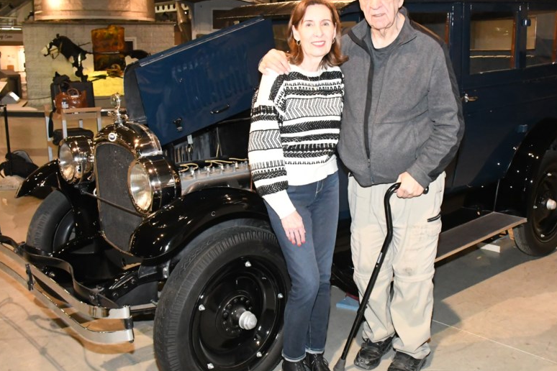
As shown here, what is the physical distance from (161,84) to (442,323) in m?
2.07

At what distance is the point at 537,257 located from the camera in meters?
4.31

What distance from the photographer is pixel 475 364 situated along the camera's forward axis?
289 centimetres

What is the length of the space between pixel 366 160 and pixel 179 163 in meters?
1.15

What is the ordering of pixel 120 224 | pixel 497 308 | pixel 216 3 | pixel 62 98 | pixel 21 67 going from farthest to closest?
pixel 21 67, pixel 62 98, pixel 216 3, pixel 497 308, pixel 120 224

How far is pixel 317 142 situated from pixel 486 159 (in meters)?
1.88

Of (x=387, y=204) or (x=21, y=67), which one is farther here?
(x=21, y=67)

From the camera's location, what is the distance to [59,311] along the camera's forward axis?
256 centimetres

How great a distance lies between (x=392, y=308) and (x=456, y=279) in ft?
4.51

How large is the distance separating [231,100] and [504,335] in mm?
1979

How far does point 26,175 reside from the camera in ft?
21.5

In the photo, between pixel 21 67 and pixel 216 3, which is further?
pixel 21 67

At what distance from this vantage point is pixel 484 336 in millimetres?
3180

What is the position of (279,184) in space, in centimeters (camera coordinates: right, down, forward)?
(0, 0, 216)

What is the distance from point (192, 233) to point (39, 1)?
5.08m

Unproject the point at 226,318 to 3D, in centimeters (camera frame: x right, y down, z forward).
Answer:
(-24, 60, 262)

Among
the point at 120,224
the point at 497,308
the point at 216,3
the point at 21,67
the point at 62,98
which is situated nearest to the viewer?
the point at 120,224

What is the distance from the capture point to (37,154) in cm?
904

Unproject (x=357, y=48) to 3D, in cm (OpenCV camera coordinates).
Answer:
(35, -60, 251)

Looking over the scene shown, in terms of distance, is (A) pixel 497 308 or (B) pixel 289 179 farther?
(A) pixel 497 308

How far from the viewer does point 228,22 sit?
12.4 feet

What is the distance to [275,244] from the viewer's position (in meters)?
2.64

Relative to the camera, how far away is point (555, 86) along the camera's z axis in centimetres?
419
